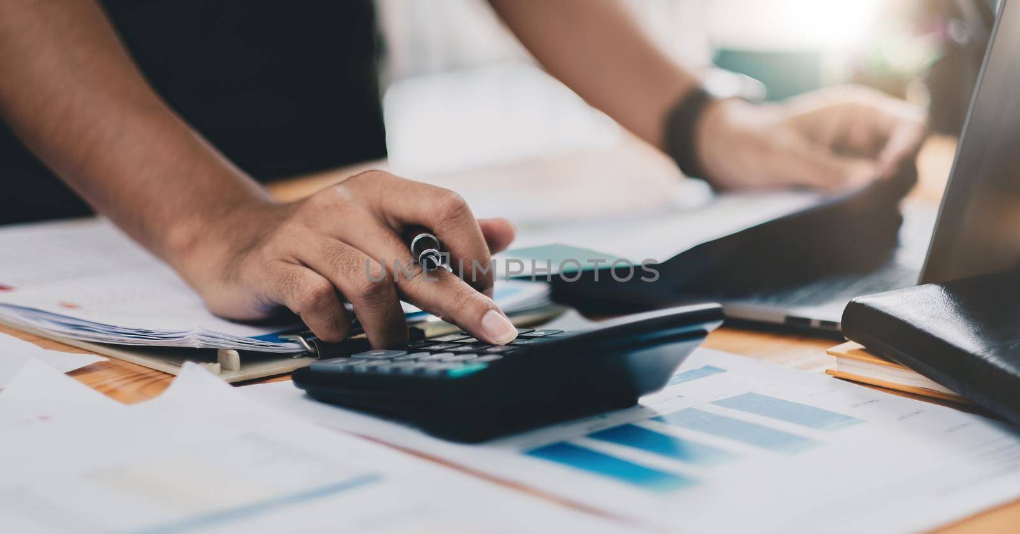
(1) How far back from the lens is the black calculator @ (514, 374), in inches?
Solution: 20.0 in
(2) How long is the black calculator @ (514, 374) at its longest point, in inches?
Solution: 7.1 in
